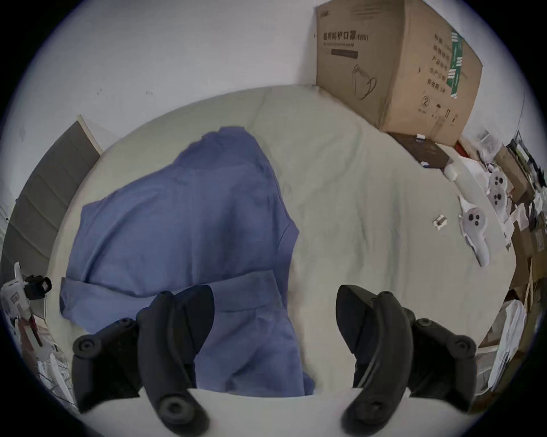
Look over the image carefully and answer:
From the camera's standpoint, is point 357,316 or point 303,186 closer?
point 357,316

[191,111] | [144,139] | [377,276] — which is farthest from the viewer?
[191,111]

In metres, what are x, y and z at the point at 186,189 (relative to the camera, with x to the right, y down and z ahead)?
(-0.163, -0.055, 0.273)

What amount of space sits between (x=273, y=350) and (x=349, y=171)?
294 millimetres

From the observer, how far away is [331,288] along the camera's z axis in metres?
0.169

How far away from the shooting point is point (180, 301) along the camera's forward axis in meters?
0.068

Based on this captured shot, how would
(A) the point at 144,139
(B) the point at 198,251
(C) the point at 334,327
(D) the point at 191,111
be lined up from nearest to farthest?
(C) the point at 334,327 → (B) the point at 198,251 → (A) the point at 144,139 → (D) the point at 191,111

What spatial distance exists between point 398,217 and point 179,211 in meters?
0.362

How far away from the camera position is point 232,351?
132mm

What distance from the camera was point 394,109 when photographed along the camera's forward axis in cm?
29.9

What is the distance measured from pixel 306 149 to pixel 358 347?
32.4 cm

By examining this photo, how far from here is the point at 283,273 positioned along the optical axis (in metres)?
0.181

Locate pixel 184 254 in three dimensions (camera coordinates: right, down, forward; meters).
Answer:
(-0.126, 0.050, 0.204)

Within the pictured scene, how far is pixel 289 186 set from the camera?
25.4 cm

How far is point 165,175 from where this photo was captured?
1.013 feet

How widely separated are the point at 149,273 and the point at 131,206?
189 mm

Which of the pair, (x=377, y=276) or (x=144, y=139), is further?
(x=144, y=139)

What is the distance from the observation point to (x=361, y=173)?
261 mm

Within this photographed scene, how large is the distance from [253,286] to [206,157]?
0.286 m

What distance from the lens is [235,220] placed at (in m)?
0.226

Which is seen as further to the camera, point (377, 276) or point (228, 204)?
point (228, 204)

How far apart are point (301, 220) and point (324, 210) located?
40 millimetres

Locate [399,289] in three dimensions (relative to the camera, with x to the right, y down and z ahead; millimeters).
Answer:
(162, 90, 154)
